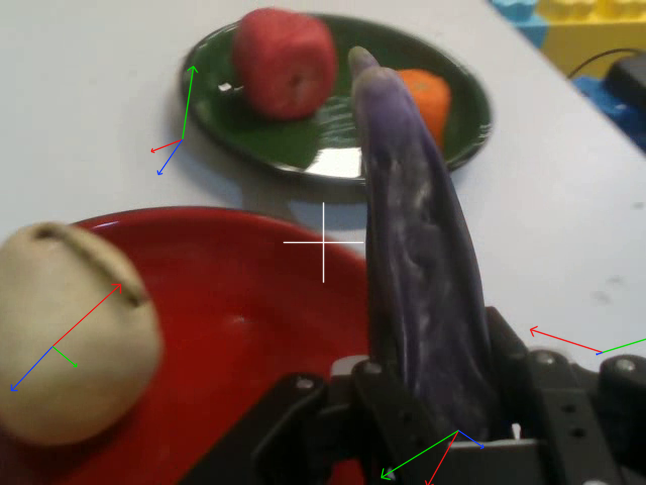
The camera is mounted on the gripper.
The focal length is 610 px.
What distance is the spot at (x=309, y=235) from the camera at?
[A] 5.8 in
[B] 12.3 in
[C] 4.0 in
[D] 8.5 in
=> B
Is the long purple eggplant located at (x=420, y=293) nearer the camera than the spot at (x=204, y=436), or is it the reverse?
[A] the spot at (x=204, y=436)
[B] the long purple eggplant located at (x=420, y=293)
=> B
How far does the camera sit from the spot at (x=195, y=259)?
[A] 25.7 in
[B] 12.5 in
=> B
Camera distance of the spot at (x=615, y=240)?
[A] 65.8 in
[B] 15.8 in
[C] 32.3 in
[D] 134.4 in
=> B
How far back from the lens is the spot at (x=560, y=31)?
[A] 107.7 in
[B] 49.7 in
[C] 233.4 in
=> B
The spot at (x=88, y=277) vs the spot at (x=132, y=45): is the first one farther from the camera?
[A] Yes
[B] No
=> B
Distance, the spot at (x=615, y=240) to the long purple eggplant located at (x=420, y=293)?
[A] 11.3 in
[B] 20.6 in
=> A
